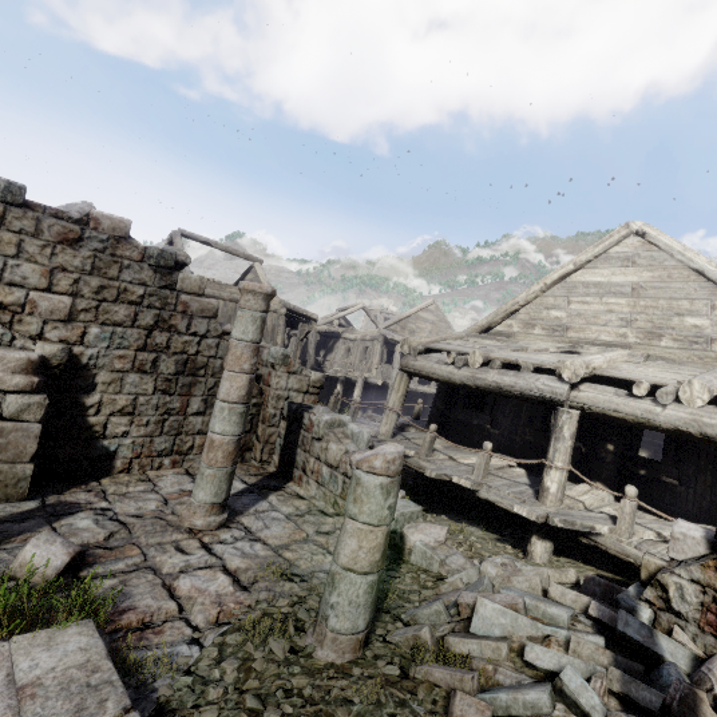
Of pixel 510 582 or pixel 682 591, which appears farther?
pixel 510 582

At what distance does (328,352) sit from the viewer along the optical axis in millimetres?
32712

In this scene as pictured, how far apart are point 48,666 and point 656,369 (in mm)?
9189

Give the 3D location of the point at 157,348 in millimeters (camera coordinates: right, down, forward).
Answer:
(-3912, -219, 8689)

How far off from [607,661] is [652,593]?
1135 mm

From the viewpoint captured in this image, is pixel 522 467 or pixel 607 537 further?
pixel 522 467

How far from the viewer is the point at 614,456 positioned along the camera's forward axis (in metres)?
8.65

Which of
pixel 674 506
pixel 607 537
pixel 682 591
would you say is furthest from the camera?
pixel 674 506

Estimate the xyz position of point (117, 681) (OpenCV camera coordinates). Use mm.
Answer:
(-1834, 2468, 3554)

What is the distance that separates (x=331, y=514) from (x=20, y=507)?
484cm

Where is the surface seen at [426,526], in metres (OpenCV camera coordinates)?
(1.20, 2.89, 7.51)

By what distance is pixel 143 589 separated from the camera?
533cm

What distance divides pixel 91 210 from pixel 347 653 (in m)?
7.86

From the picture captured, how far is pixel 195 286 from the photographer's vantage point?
8941 mm

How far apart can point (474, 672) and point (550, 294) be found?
9138mm

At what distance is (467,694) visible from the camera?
12.1 feet

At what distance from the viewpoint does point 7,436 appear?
670cm

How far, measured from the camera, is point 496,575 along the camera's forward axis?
595 cm

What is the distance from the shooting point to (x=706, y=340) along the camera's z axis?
813 centimetres

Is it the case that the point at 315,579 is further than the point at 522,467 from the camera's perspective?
No

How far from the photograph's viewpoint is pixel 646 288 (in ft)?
29.8

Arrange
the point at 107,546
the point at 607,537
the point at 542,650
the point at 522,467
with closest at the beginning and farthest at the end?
the point at 542,650, the point at 107,546, the point at 607,537, the point at 522,467

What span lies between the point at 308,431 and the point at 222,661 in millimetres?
5499
